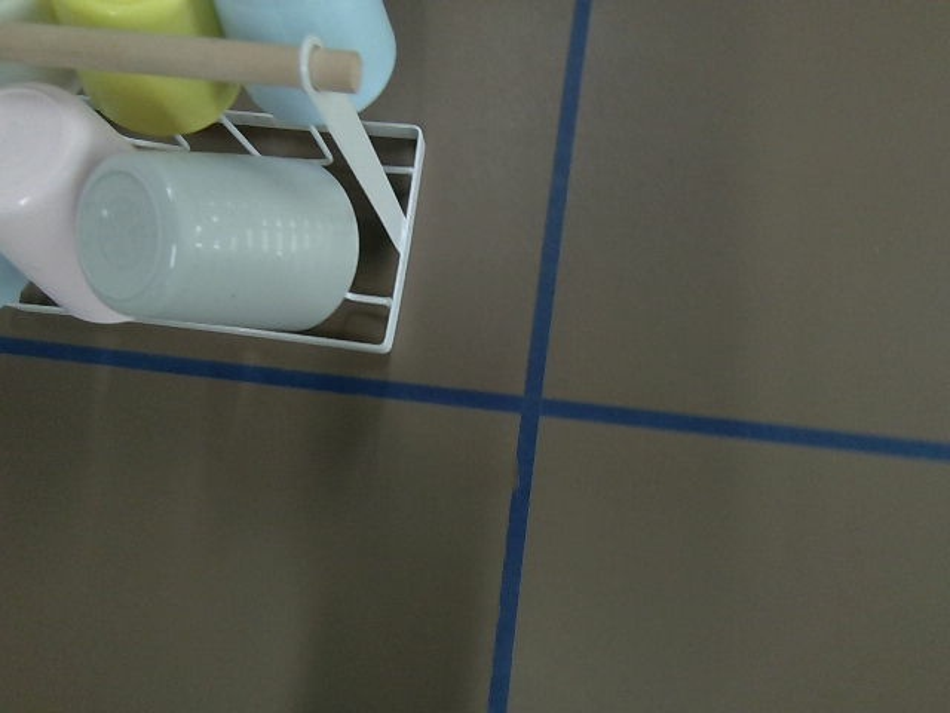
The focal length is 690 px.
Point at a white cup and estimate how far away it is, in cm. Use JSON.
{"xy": [54, 140], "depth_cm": 23.8}
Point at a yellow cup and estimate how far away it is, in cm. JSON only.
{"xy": [150, 104], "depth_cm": 28.0}
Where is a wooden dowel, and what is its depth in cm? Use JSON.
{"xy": [27, 43], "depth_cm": 23.0}
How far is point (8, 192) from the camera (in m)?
0.231
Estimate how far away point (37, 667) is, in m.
0.365
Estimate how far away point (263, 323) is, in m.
0.268
